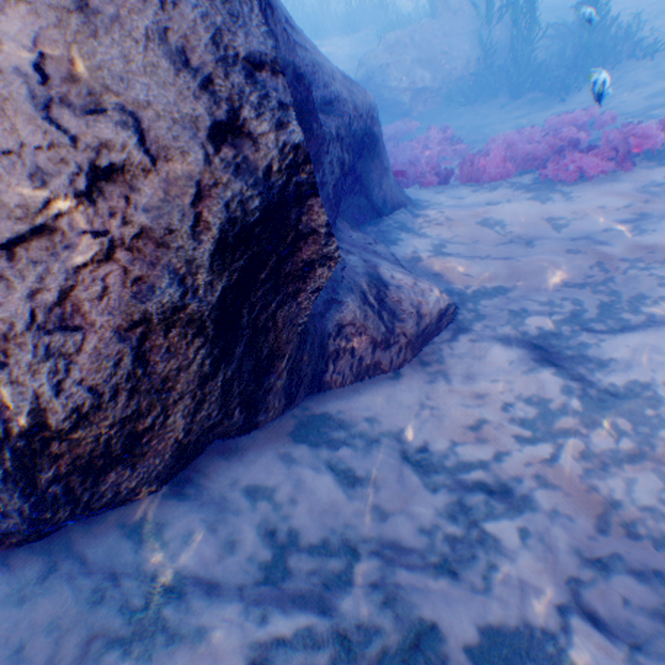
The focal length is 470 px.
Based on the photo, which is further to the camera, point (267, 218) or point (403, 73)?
point (403, 73)

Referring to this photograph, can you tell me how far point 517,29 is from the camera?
1295 centimetres

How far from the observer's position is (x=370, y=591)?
9.60 ft

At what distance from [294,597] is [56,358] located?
6.09 feet

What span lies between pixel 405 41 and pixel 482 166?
34.1ft

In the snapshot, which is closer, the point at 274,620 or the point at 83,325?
the point at 83,325

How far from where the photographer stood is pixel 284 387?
3.47m

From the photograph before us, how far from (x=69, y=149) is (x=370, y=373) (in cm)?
310

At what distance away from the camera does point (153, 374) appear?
2.47 metres

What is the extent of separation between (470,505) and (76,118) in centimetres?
346

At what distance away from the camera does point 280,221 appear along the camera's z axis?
2.64 meters

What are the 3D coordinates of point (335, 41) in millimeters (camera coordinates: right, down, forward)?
(149, -14980, 22590)

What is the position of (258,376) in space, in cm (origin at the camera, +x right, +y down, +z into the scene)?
(-49, 27, 314)

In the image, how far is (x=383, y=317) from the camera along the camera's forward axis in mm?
4443

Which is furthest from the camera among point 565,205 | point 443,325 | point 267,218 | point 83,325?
point 565,205

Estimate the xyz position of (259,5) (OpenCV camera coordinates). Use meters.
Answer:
(-0.56, -2.53, 3.37)

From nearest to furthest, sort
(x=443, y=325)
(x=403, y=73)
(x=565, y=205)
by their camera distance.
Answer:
(x=443, y=325) → (x=565, y=205) → (x=403, y=73)

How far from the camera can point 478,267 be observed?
6014mm

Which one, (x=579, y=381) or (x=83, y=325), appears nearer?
(x=83, y=325)

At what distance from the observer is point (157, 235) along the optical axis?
224cm

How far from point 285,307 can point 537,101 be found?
14.0 metres

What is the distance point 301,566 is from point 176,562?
73cm

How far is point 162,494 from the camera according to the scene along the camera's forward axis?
3172mm
